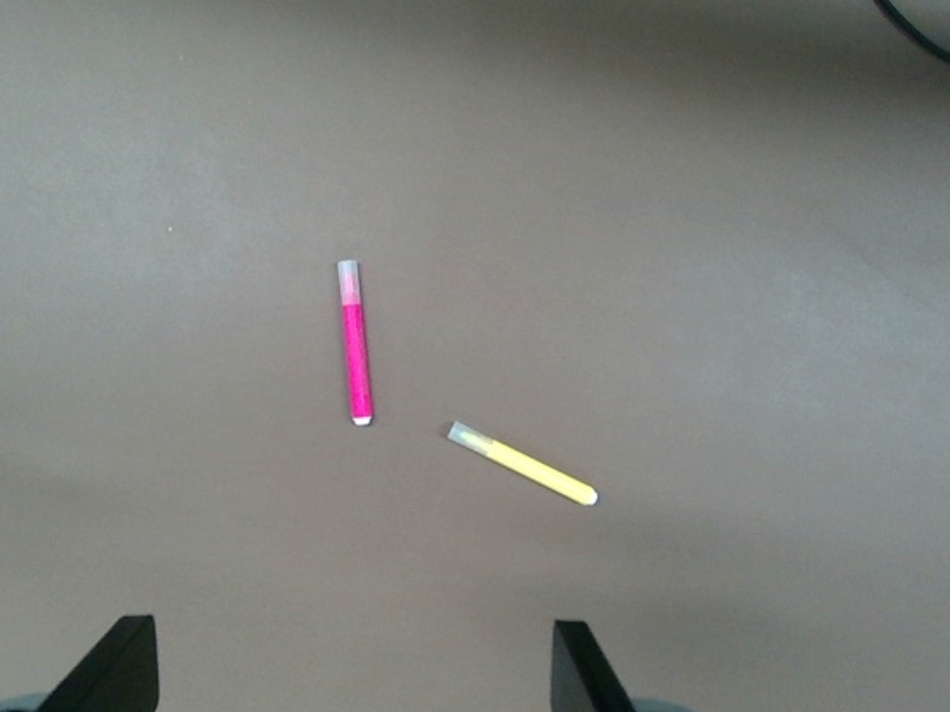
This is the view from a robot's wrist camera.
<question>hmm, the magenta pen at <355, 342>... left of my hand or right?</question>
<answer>Left.</answer>
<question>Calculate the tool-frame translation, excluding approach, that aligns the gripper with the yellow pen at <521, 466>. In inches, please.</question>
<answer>Right by 4.3 inches, down by 1.8 inches.</answer>
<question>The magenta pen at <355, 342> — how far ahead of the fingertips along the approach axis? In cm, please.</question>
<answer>38.9 centimeters.</answer>
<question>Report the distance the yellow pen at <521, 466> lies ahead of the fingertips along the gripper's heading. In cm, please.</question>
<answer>38.4 centimeters.</answer>
